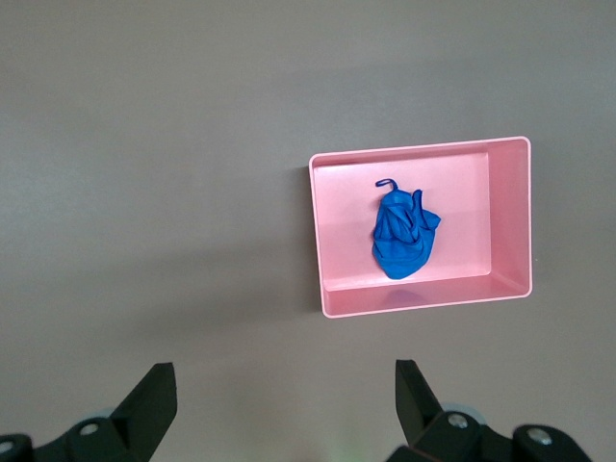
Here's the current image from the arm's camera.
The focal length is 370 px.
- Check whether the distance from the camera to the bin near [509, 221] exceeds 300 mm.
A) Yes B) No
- A
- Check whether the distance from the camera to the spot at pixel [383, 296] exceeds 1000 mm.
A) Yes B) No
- B
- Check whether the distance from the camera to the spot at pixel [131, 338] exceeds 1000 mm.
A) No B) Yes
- A
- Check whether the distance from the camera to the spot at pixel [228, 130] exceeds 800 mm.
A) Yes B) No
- B
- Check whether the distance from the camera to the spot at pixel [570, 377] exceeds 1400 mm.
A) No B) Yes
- A
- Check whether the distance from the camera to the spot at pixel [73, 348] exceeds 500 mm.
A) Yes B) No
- A
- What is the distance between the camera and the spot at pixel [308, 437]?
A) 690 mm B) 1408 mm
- A
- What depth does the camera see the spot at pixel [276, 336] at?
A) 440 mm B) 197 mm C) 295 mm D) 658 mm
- D
